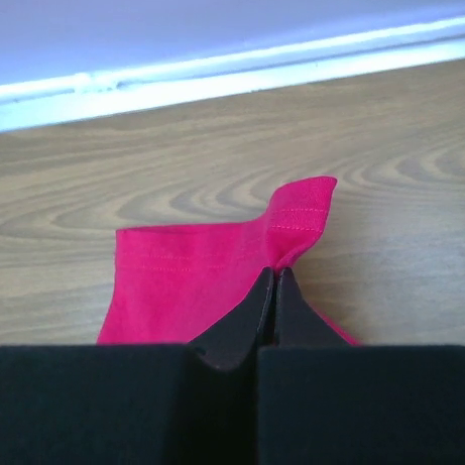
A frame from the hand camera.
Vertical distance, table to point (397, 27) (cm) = 0.0
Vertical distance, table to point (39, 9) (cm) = 6.4
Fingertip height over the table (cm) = 8.3
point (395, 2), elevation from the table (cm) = 2.0
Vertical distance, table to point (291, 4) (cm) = 3.2
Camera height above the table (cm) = 23.1
